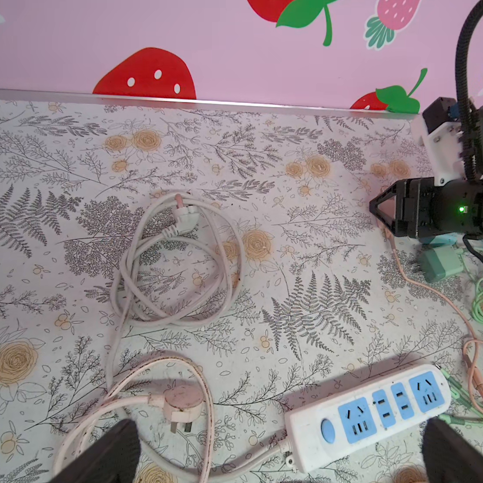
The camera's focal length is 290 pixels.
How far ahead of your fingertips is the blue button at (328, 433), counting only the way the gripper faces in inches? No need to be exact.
5
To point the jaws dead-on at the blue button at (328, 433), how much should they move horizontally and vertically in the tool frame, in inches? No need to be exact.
2 to the right, 7 down
